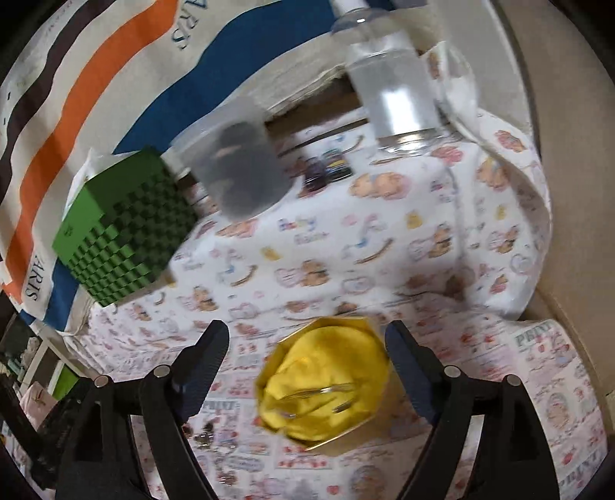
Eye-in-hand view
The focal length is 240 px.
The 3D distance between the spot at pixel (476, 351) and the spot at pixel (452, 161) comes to 6.6 inches.
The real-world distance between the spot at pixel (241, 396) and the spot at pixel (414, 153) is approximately 11.8 inches.
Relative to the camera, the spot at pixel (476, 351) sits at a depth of 6.5 inches.
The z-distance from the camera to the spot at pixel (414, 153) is 6.8 inches.
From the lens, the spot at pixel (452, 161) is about 5.9 inches away.
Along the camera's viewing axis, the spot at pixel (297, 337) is 8.9 inches out.
